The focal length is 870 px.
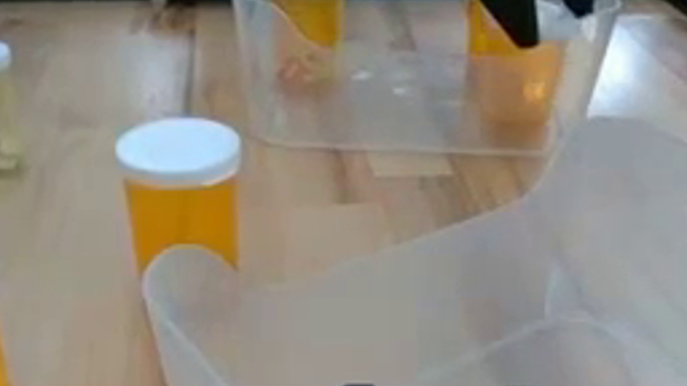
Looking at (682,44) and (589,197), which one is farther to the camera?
(682,44)

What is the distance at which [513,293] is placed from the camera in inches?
13.43

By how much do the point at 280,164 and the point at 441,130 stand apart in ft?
0.295

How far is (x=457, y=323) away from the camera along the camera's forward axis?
0.327m

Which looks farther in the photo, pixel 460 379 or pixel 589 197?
pixel 589 197

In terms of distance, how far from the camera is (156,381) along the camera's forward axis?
0.310m

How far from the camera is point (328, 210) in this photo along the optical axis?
425 millimetres

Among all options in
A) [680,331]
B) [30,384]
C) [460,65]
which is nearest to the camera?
[30,384]

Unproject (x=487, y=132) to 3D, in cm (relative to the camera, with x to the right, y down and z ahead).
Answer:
(7.9, -3.2, 48.0)

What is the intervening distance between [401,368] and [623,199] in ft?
0.364

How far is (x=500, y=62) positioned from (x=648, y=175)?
0.480 feet

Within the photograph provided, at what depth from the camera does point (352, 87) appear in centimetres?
47.0

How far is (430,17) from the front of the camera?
690 mm

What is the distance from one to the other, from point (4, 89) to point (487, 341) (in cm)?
26.4

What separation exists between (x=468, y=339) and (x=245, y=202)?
147 mm

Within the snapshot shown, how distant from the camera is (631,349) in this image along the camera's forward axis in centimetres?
33.5

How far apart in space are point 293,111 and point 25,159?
143mm

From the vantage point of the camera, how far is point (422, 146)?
484mm

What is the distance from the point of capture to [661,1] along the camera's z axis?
769 millimetres

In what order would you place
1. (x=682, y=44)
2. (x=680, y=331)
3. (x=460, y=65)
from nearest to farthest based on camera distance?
(x=680, y=331) < (x=460, y=65) < (x=682, y=44)

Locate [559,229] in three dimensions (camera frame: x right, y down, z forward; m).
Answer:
(0.086, 0.015, 0.346)

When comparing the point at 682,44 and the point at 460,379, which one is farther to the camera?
the point at 682,44

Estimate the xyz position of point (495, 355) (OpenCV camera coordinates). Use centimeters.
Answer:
(5.8, 6.2, 32.9)
